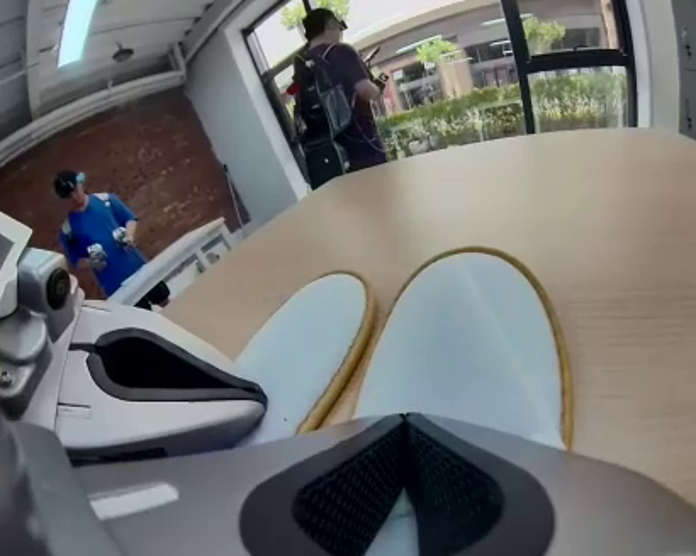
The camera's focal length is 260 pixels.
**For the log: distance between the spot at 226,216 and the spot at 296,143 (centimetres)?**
134.1cm

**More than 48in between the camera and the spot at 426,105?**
Yes

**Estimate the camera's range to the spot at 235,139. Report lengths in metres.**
2.824m

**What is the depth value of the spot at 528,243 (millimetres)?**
161mm

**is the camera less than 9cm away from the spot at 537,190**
No

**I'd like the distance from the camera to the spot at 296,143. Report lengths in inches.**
107.6in

